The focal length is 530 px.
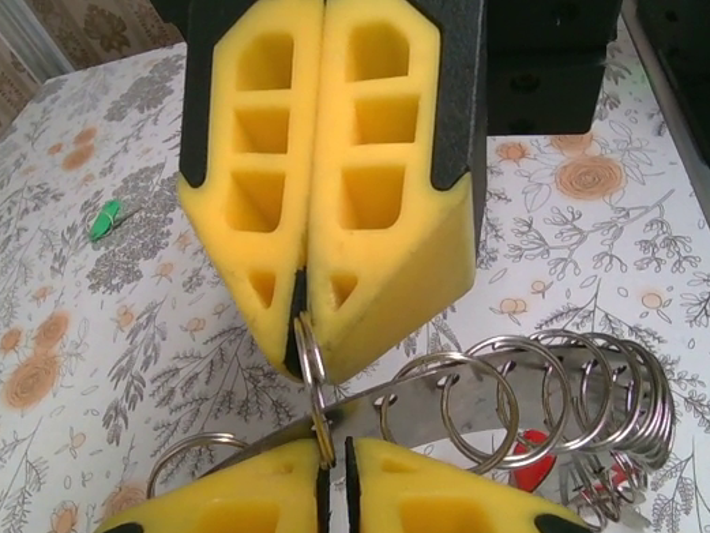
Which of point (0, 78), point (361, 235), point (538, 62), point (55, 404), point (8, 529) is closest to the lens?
point (361, 235)

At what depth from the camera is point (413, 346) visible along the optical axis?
0.296 m

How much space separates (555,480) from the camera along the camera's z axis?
22.7 centimetres

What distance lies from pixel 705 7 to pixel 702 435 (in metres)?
0.254

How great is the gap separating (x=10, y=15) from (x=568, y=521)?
2.950 feet

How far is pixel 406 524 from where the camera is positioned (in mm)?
71

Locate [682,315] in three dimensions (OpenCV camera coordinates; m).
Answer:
(0.160, 0.024, 0.266)

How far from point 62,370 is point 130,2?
0.555 meters

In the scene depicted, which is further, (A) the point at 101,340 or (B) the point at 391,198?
(A) the point at 101,340

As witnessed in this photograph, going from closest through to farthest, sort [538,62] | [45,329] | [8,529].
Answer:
1. [538,62]
2. [8,529]
3. [45,329]

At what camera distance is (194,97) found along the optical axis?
94mm

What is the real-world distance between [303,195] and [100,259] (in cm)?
39.8

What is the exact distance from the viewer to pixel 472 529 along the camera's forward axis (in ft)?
0.220

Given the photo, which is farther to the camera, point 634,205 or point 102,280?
point 102,280

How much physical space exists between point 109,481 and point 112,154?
357 mm

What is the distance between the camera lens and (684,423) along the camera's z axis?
0.774 feet

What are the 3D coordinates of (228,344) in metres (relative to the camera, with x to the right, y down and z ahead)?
(-0.081, 0.049, 0.334)

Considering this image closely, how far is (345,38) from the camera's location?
0.087 meters

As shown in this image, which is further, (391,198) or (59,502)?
(59,502)

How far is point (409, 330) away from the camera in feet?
0.321

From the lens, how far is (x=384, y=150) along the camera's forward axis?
0.273 ft

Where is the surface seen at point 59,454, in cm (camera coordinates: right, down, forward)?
(-18.3, 11.6, 31.6)

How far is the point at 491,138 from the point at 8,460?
1.277ft
